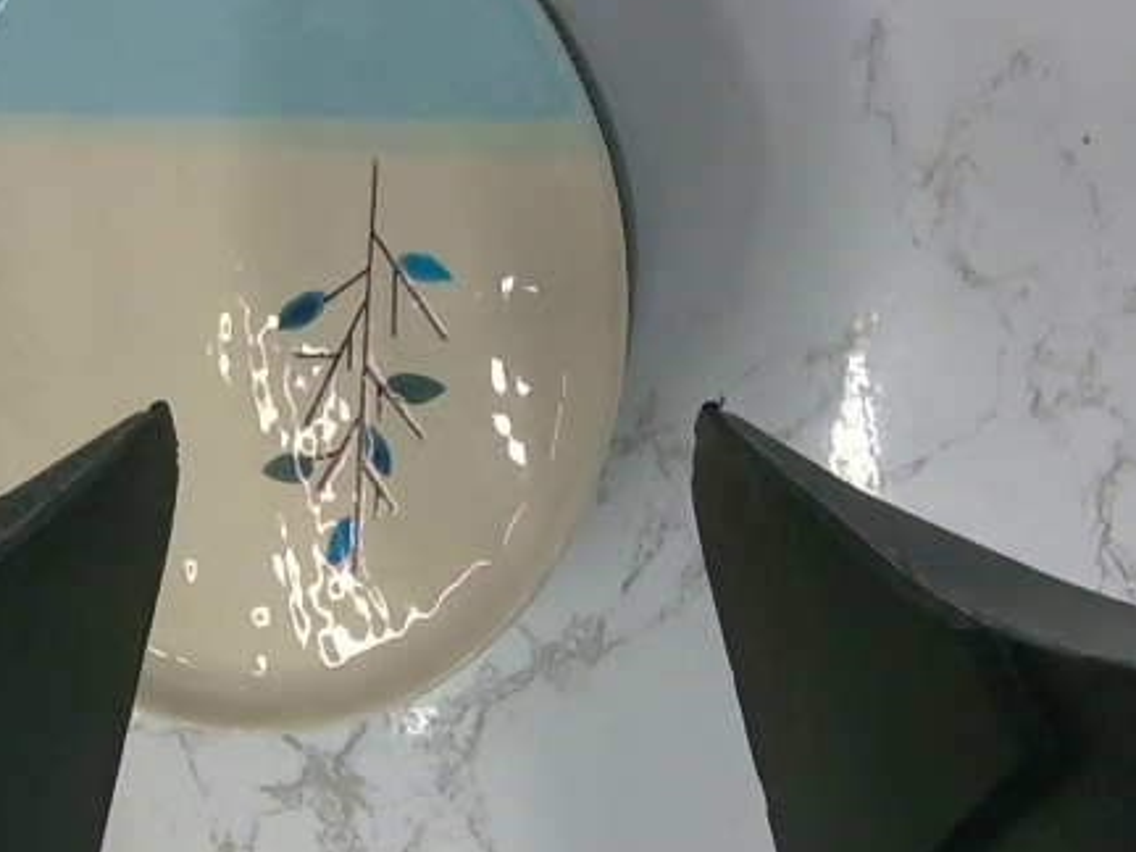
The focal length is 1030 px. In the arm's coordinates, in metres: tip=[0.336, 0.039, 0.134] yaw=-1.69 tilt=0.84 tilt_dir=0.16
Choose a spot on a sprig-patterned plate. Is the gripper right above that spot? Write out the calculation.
Sprig-patterned plate: pixel (253, 159)
Going straight down, the gripper lands at: (526, 375)
Offset right in the image ≈ -0.065 m
Offset up in the image ≈ 0.046 m
Image right, in the arm's axes = (cos(yaw), sin(yaw)) = (cos(-1.69), sin(-1.69)) = (-0.119, -0.993)
Image up, in the arm's axes = (-sin(yaw), cos(yaw)) = (0.993, -0.119)
Move = offset right × image right + offset up × image up = -0.065 × (-0.119, -0.993) + 0.046 × (0.993, -0.119) = (0.053, 0.059) m
Goal = tip + move = (0.336, 0.039) + (0.053, 0.059) = (0.389, 0.098) m
Length of the move = √(0.053² + 0.059²) = 0.079 m
Lined up (within 0.02 m)? 0.079 ≥ 0.02, so no
